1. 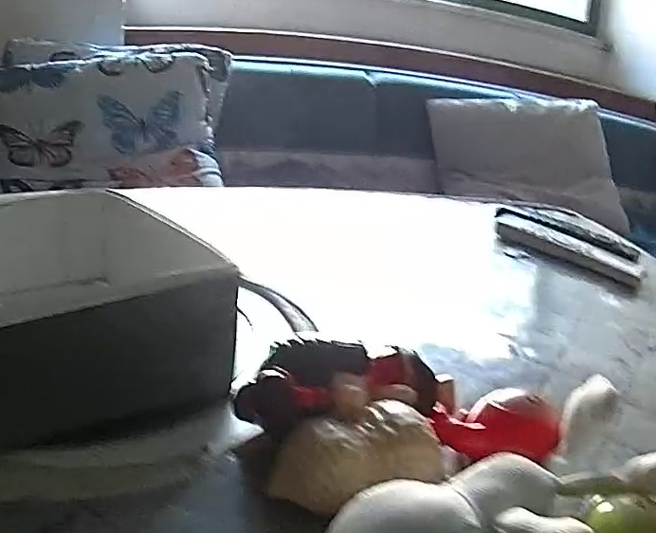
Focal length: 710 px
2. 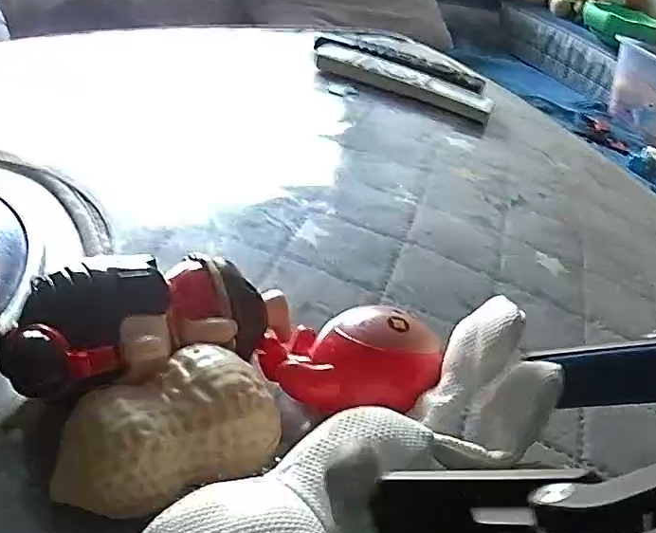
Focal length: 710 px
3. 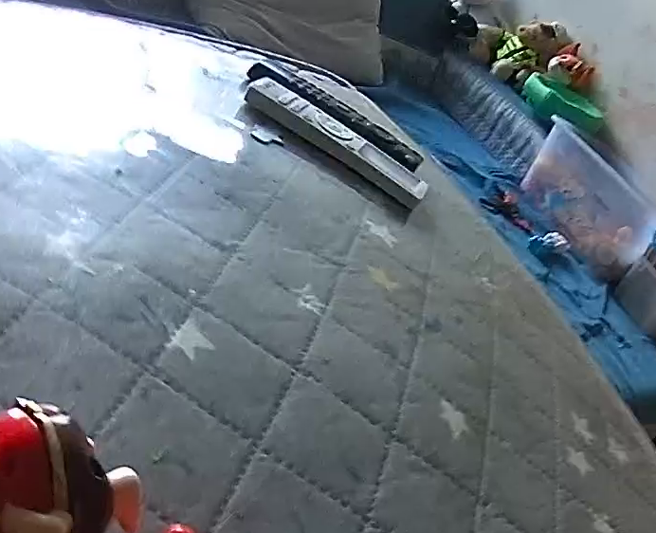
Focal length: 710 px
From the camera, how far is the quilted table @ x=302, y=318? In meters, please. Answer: Depth: 0.350 meters.
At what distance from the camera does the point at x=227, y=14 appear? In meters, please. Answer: 1.811 meters from the camera.
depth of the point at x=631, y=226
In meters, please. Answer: Maybe 1.736 meters.
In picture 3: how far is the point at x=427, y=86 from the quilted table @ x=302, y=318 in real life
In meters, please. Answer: About 2.137 meters.
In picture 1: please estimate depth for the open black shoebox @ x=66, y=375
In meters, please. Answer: 0.298 meters.
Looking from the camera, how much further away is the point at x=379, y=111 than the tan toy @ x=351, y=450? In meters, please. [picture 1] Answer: 1.852 meters.
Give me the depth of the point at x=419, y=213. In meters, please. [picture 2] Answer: Maybe 0.417 meters.
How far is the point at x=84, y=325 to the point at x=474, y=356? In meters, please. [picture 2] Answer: Around 0.119 meters.
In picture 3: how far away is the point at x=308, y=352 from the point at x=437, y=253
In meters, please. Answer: Around 0.203 meters, point to point.
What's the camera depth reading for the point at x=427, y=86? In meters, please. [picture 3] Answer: Depth: 2.354 meters.
